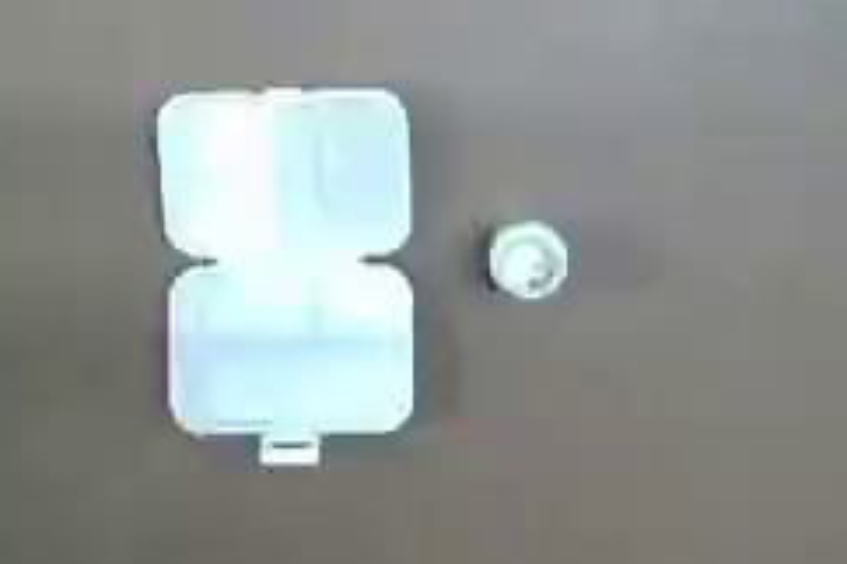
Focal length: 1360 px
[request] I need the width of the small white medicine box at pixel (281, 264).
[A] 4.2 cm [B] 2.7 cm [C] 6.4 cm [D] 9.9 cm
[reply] D
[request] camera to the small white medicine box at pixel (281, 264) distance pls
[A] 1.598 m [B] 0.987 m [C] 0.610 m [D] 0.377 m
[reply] C
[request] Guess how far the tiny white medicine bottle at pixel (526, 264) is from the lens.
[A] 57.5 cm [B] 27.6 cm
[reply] A
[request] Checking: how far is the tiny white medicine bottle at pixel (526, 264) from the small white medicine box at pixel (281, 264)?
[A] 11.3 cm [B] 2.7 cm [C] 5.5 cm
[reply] A
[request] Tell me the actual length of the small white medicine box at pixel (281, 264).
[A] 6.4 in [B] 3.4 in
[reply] A
